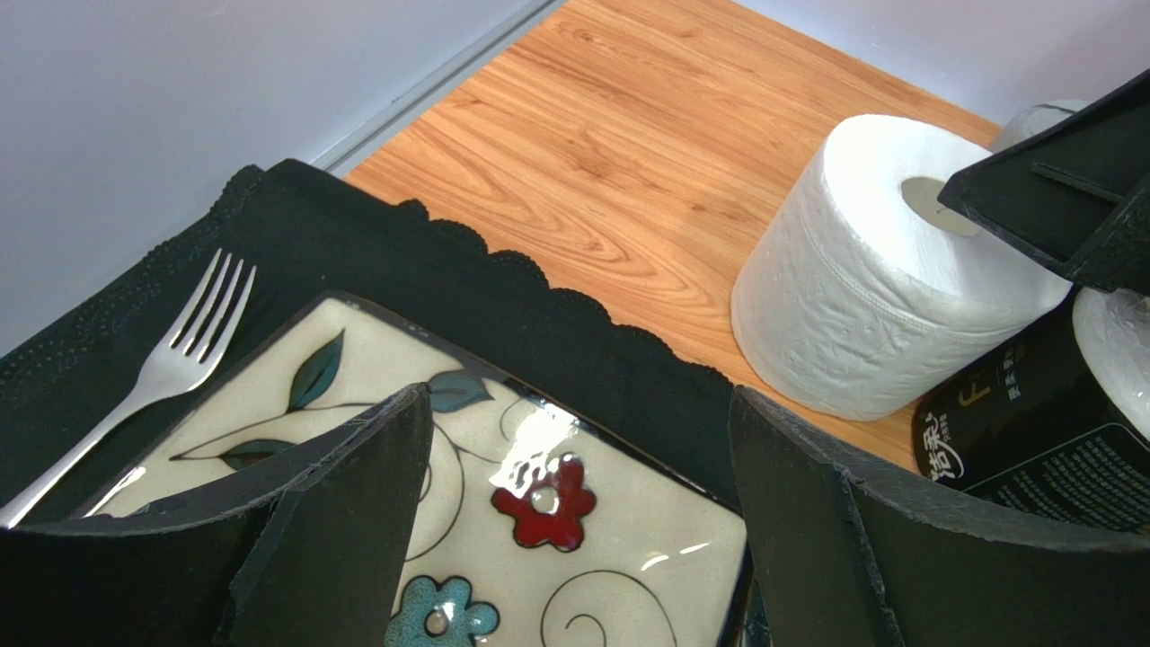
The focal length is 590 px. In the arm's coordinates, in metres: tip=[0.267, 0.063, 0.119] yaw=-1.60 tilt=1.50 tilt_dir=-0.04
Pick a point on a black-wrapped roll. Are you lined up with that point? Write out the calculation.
Black-wrapped roll: at (1026, 431)
Spot straight below the gripper: (536, 516)
Offset right in the image: about 0.192 m
Offset up in the image: about 0.033 m
Image right, in the arm's axes = (cos(yaw), sin(yaw)) = (cos(-1.60), sin(-1.60)) = (-0.029, -1.000)
Image up, in the arm's axes = (-sin(yaw), cos(yaw)) = (1.000, -0.029)
Move = offset right * image right + offset up * image up = 0.192 * (-0.029, -1.000) + 0.033 * (1.000, -0.029) = (0.027, -0.193) m
New position = tip + move = (0.267, 0.063) + (0.027, -0.193) = (0.294, -0.130) m
Distance to move = sqrt(0.027^2 + (-0.193)^2) = 0.195 m
Lined up (within 0.02 m)? 0.195 >= 0.02, so no
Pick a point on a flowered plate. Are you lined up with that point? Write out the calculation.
Flowered plate: at (634, 546)
Spot straight below the gripper: (536, 516)
Offset right in the image: about 0.038 m
Offset up in the image: about -0.009 m
Image right, in the arm's axes = (cos(yaw), sin(yaw)) = (cos(-1.60), sin(-1.60)) = (-0.029, -1.000)
Image up, in the arm's axes = (-sin(yaw), cos(yaw)) = (1.000, -0.029)
Move = offset right * image right + offset up * image up = 0.038 * (-0.029, -1.000) + (-0.009) * (1.000, -0.029) = (-0.010, -0.038) m
New position = tip + move = (0.267, 0.063) + (-0.010, -0.038) = (0.257, 0.025) m
Distance to move = sqrt((-0.010)^2 + (-0.038)^2) = 0.039 m
Lined up (within 0.02 m)? 0.039 >= 0.02, so no
